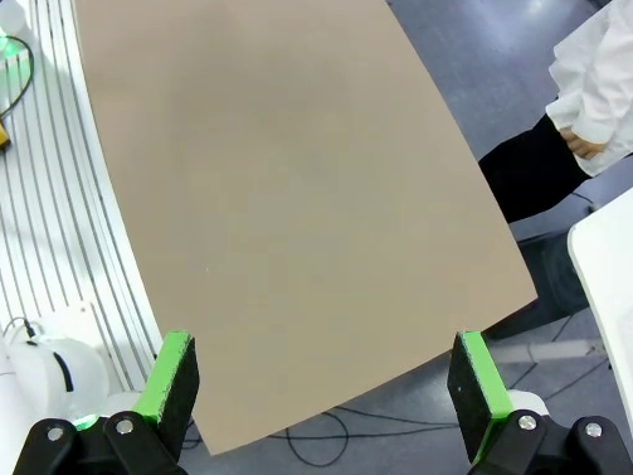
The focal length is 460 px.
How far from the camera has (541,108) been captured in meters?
2.018

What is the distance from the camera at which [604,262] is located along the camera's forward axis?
799mm

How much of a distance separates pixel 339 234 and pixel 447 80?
153.2cm

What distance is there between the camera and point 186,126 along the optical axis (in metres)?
0.697

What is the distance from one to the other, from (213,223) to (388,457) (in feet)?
4.073

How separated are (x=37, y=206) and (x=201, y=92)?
387 millimetres

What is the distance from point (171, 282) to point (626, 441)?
7.117 feet

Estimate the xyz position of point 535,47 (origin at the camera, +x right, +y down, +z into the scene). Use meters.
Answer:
(1.199, -1.026, 2.136)

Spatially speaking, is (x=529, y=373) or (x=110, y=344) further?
(x=529, y=373)

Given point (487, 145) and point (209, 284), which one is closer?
point (209, 284)

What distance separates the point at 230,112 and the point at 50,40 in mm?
528

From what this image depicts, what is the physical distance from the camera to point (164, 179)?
670 mm

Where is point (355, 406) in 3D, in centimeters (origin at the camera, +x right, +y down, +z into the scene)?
(13.9, 59.9, 154.2)

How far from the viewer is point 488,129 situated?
190.8 centimetres

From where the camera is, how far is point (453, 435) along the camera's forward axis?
156.4cm

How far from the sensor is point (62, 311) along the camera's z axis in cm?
70.9

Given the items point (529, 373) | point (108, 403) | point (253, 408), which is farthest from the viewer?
point (529, 373)

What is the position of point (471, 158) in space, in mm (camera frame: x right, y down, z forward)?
(281, -142, 786)

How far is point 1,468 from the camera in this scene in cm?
31.4

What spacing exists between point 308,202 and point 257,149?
118 mm

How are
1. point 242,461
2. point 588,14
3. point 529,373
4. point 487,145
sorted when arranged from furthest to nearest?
point 588,14 > point 487,145 > point 529,373 > point 242,461

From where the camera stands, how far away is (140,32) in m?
0.725

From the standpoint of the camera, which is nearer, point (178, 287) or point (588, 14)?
point (178, 287)
